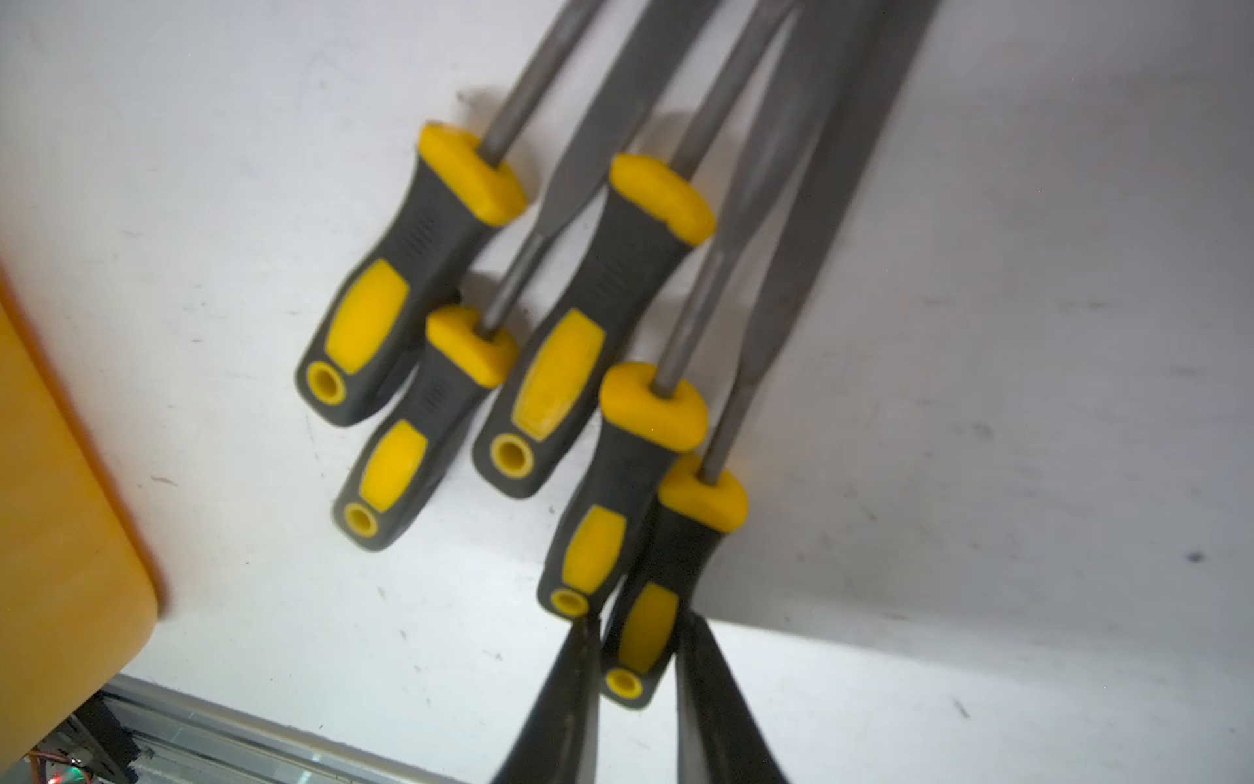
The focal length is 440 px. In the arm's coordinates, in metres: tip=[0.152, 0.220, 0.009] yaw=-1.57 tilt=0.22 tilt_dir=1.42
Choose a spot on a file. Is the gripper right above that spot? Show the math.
File: at (677, 551)
Going straight down, the gripper lands at: (631, 640)
Error right in the image ≈ 0.009 m
Error up in the image ≈ 0.028 m
Image right, in the arm's axes = (cos(yaw), sin(yaw)) = (cos(-1.57), sin(-1.57)) = (0.001, -1.000)
Image up, in the arm's axes = (-sin(yaw), cos(yaw)) = (1.000, 0.001)
Move = error right · image right + error up · image up = 0.009 · (0.001, -1.000) + 0.028 · (1.000, 0.001) = (0.028, -0.009) m
Target = tip + move = (0.152, 0.220) + (0.028, -0.009) = (0.180, 0.211) m
Length of the move = √(0.028² + (-0.009)²) = 0.029 m
Lined up (within 0.02 m)? 0.029 ≥ 0.02, so no
